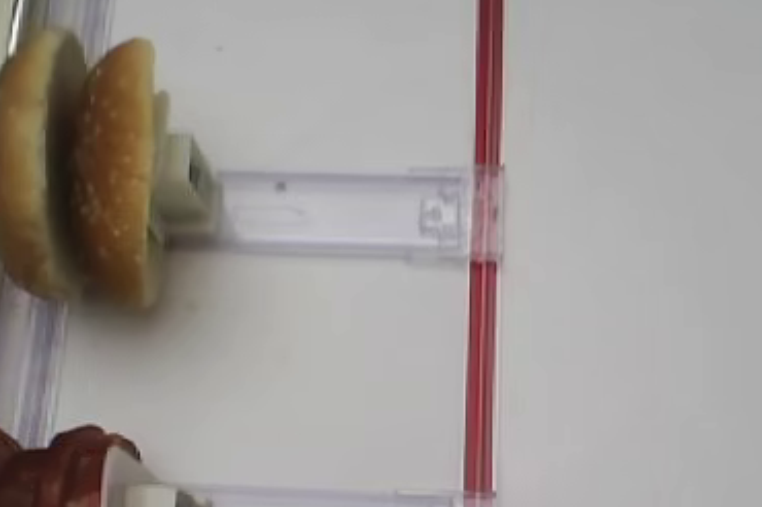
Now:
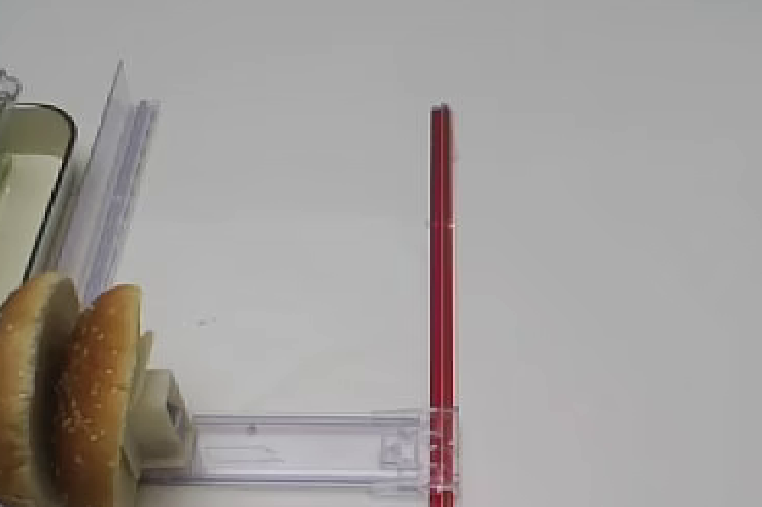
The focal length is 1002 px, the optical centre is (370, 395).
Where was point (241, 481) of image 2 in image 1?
[272, 246]
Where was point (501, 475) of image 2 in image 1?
[546, 241]
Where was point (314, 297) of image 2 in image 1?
[343, 20]
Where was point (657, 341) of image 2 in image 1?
[730, 78]
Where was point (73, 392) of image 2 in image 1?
[89, 174]
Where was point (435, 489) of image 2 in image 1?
[477, 259]
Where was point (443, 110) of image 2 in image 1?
out of view
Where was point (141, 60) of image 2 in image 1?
out of view
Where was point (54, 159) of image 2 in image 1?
out of view
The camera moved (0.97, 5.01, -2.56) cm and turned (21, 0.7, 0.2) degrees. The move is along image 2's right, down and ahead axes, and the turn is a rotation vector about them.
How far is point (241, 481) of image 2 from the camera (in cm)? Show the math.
In image 1: (272, 246)
Lens distortion: small
With the camera's turn undone = (272, 246) rotated by (-21, -0.7, -0.2) degrees = (258, 618)
Disparity in y = 618 − 481 = 137 px
Pixels from centre = 618 − 395 = 223 px
Depth = (focal length × move down − pixels from centre × move ahead) / disparity = (1002 × 5.01 − 223 × (-2.56)) / 137 = (5020.02 − (-570.88)) / 137 = 5590.9 / 137 = 40.8 cm
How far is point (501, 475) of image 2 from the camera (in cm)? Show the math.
In image 1: (546, 241)
Lens distortion: small
With the camera's turn undone = (546, 241) rotated by (-21, -0.7, -0.2) degrees = (535, 612)
Disparity in y = 612 − 475 = 137 px
Pixels from centre = 612 − 395 = 217 px
Depth = (focal length × move down − pixels from centre × move ahead) / disparity = (1002 × 5.01 − 217 × (-2.56)) / 137 = (5020.02 − (-555.52)) / 137 = 5575.54 / 137 = 40.7 cm
